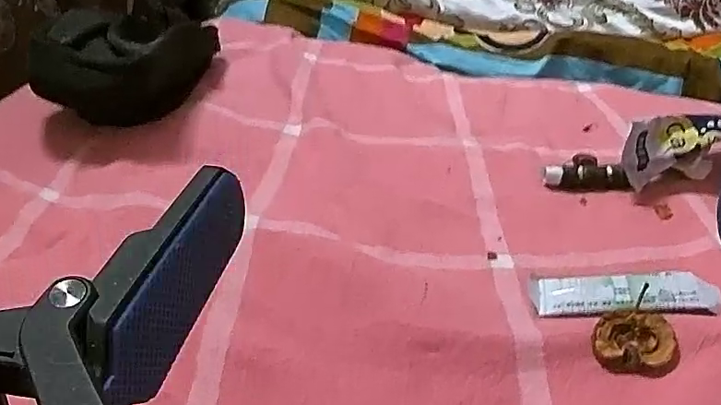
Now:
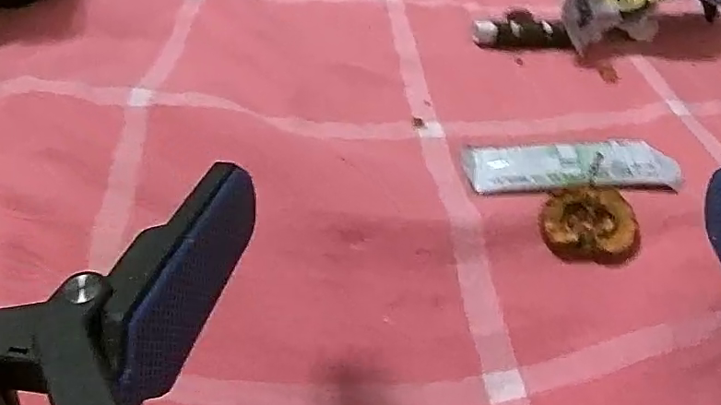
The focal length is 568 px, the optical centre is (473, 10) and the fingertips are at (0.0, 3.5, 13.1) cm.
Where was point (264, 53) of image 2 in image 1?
[355, 189]
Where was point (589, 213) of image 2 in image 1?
[636, 332]
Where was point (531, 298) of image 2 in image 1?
[580, 403]
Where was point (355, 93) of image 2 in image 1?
[436, 227]
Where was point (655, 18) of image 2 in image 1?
[709, 158]
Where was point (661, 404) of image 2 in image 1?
out of view
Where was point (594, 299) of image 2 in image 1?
[634, 404]
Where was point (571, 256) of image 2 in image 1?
[617, 369]
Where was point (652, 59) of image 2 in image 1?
[704, 196]
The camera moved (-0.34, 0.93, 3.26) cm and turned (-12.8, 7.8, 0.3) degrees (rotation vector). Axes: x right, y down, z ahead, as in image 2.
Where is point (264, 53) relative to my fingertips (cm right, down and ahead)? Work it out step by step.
Same point in image 1: (355, 189)
Lens distortion: too large to triangulate
Depth by eye ≈ 22.4 cm
Right of the camera ≈ -8.7 cm
Down from the camera ≈ 1.8 cm
Offset = (right, down, depth) - fingertips = (-8.7, 1.8, 22.4) - (0.0, 3.5, 13.1) = (-8.7, -1.7, 9.3) cm
Is that point where the fingertips would close? no
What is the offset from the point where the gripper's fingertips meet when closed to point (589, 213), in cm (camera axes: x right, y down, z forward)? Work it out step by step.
Same point in image 1: (636, 332)
Lens distortion: too large to triangulate
Depth by eye ≈ 16.1 cm
Right of the camera ≈ 3.5 cm
Down from the camera ≈ 6.1 cm
Offset = (right, down, depth) - fingertips = (3.5, 6.1, 16.1) - (0.0, 3.5, 13.1) = (3.5, 2.6, 3.0) cm
Is that point where the fingertips would close? no
